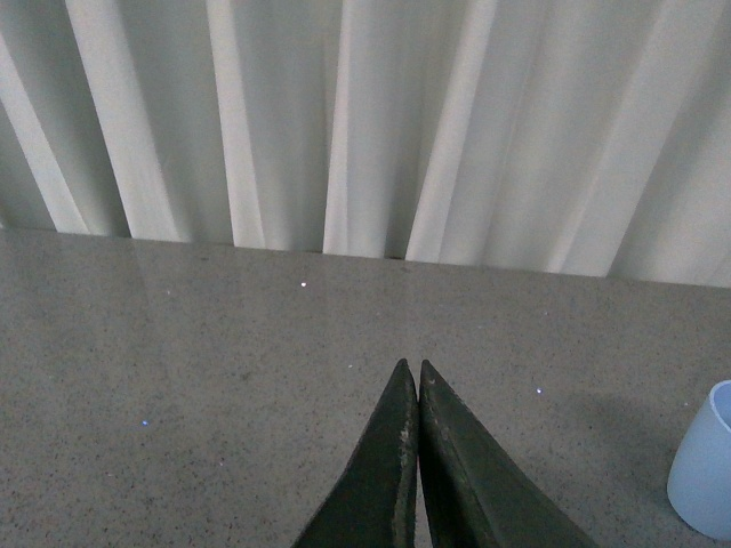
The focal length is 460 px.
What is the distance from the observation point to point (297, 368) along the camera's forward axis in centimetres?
47.1

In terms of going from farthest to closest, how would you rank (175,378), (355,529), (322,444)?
(175,378)
(322,444)
(355,529)

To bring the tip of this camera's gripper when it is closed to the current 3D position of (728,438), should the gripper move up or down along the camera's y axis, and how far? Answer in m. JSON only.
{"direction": "down", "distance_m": 0.083}

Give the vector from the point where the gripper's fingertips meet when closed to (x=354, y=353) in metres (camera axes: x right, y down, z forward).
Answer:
(-0.020, 0.057, 0.392)

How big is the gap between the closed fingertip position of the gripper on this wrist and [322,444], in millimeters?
319

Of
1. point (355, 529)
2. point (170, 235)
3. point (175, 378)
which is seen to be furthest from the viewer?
point (170, 235)

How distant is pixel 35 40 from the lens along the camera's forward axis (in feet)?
1.772

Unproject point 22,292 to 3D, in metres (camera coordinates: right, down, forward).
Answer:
(-0.433, 0.015, 0.570)

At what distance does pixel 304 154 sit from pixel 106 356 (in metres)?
0.340

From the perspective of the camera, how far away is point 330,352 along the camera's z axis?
1.620 ft

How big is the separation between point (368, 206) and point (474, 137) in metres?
0.161

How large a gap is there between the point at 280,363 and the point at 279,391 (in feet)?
0.128

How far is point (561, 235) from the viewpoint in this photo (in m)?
0.627

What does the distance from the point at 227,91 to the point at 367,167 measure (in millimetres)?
186

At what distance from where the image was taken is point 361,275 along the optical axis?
0.626 meters

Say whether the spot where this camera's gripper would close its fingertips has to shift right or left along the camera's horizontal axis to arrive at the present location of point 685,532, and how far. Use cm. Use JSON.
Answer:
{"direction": "right", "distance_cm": 23.1}

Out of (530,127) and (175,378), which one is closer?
(175,378)

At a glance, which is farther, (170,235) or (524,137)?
(170,235)

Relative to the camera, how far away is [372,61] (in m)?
0.503

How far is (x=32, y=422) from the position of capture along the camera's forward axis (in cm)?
40.3

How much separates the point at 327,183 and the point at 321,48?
0.176m

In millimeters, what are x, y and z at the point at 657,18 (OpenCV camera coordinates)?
(296, -265, 457)

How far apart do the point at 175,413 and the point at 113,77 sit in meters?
0.399

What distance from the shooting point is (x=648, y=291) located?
2.016 ft

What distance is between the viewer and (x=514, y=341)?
1.702ft

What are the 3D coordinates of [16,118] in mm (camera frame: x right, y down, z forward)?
(-451, -211, 585)
